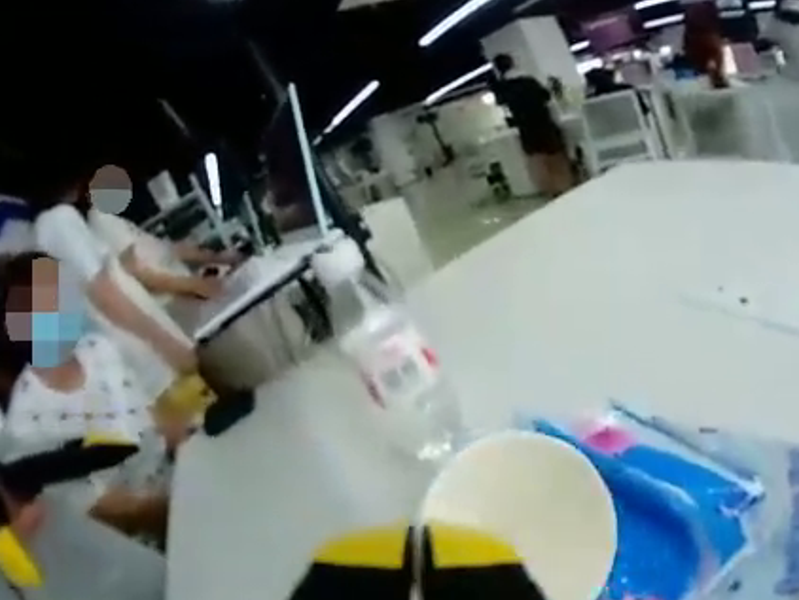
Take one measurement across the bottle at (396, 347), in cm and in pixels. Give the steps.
Actual size ≈ 5.0 cm
Edge pixels: (357, 370), (421, 334)
Apparent size = √((421 − 357)² + (370 − 334)²) = 73 px
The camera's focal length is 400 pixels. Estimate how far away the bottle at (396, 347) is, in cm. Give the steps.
Distance = focal length × actual size / apparent size = 400 × 5.0 / 73 = 27.4 cm
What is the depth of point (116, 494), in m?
0.586
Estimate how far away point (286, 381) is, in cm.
58.1
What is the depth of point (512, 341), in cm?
40.6
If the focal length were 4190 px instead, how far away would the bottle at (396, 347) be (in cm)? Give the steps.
Distance = focal length × actual size / apparent size = 4190 × 5.0 / 73 = 287.0 cm
